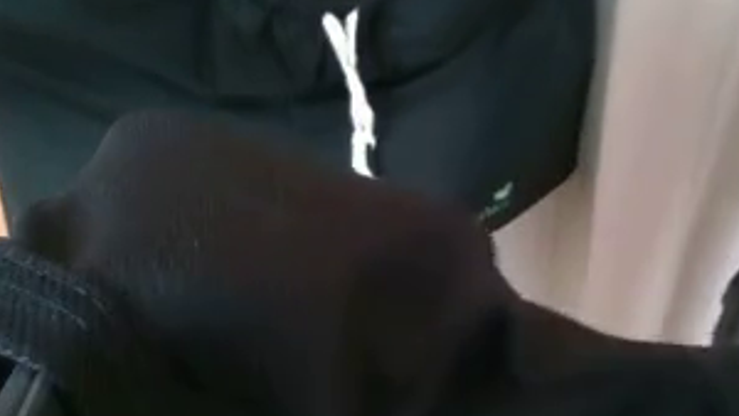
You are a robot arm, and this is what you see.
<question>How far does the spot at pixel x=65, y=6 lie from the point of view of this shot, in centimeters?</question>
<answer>Somewhere near 48.7 centimeters.</answer>
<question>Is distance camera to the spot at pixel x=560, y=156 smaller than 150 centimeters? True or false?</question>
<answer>true</answer>
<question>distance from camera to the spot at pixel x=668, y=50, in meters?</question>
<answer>Its depth is about 0.643 meters.</answer>
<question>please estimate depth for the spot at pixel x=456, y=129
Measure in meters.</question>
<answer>Approximately 0.686 meters.</answer>
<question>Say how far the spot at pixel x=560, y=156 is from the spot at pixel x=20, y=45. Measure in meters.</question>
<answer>~0.487 meters</answer>
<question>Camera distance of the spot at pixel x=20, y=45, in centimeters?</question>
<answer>It's 49.5 centimeters away.</answer>
